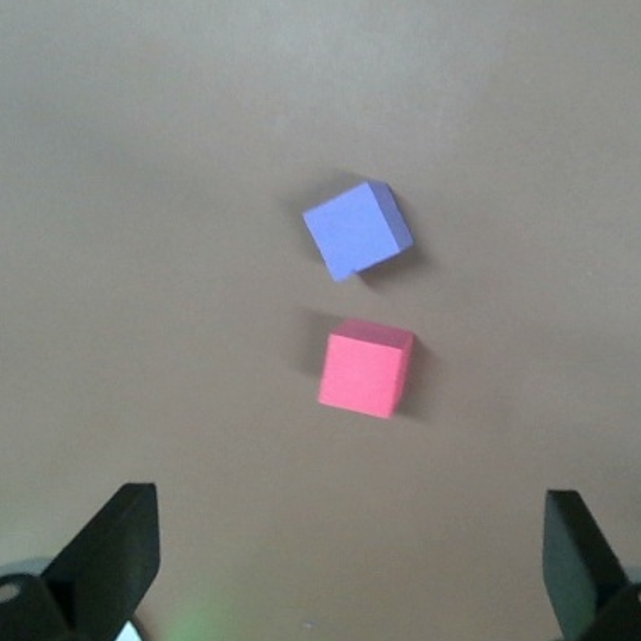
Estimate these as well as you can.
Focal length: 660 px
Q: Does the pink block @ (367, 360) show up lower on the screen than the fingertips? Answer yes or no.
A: No.
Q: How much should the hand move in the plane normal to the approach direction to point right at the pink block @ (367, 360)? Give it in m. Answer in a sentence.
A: To line the gripper up with the pink block @ (367, 360) in its own frame, it should move 0.01 m to the left and 0.04 m down.
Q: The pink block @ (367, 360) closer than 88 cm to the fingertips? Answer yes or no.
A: Yes.
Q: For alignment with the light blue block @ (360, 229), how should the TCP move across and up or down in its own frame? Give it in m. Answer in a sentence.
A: In the end effector's frame, pointing the fingers straight at the light blue block @ (360, 229) calls for a shift of 0.02 m to the left and 0.07 m up.
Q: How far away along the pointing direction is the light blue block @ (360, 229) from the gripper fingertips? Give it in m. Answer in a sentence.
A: The fingertips would draw level with the light blue block @ (360, 229) after a forward move of 0.35 m.
